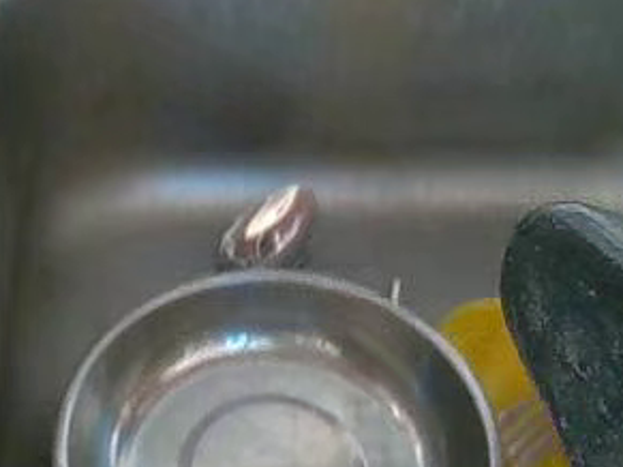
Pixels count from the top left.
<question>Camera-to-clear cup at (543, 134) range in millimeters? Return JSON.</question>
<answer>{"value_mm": null}</answer>
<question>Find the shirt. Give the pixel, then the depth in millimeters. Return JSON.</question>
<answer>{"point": null, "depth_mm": null}</answer>
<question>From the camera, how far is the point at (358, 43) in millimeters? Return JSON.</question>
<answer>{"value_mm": 425}</answer>
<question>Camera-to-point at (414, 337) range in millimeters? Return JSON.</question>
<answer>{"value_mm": 377}</answer>
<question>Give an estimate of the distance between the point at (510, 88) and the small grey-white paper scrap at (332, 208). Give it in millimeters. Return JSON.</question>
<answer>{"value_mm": null}</answer>
